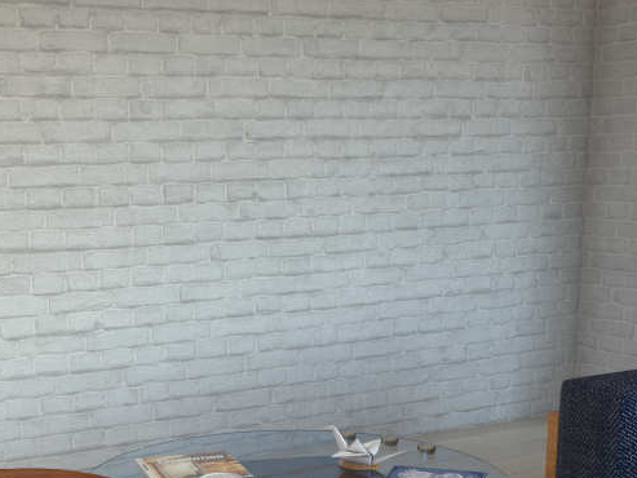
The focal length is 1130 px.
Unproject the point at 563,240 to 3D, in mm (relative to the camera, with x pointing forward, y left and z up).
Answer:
(5251, -1091, -23)

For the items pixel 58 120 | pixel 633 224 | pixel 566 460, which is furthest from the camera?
pixel 633 224

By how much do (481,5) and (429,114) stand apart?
0.49 meters

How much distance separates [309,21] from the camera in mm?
4443

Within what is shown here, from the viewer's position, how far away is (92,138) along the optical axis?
3977mm

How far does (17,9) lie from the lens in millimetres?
3811

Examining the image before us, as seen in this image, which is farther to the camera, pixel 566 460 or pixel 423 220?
pixel 423 220

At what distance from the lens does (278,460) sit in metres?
2.95

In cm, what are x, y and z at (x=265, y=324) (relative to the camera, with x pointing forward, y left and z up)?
(442, 21, -34)

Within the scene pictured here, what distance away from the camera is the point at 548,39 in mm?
5107

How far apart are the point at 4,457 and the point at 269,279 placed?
124cm

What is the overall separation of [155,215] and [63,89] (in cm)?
55

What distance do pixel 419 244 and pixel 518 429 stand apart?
0.95 m

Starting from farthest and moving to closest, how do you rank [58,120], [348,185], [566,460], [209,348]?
1. [348,185]
2. [209,348]
3. [58,120]
4. [566,460]

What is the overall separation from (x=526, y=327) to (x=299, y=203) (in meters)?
1.34

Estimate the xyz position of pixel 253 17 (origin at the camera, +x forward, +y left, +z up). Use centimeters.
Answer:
(431, 25, 80)

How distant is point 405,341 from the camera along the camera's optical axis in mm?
4799

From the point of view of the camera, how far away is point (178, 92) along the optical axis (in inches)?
164

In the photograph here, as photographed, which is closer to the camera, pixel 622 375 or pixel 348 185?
pixel 622 375

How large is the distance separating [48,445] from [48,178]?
3.10 feet

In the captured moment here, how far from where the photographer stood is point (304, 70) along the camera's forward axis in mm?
4443

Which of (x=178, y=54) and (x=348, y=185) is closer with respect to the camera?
(x=178, y=54)

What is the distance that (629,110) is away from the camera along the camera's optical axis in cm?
511
